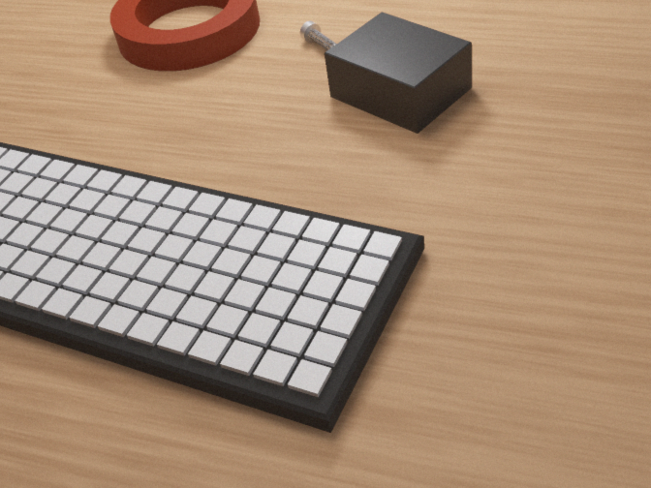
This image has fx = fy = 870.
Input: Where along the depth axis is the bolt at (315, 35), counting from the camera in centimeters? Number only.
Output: 66
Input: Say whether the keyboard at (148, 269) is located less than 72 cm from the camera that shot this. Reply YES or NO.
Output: YES
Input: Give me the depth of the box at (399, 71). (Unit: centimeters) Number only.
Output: 56
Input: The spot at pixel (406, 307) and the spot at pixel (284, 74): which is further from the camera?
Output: spot at pixel (284, 74)
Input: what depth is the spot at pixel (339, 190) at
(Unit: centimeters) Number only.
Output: 54
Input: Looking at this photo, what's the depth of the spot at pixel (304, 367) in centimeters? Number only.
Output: 43
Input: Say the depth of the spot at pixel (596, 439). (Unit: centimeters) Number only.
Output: 40
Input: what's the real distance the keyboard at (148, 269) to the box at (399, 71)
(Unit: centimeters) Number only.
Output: 21
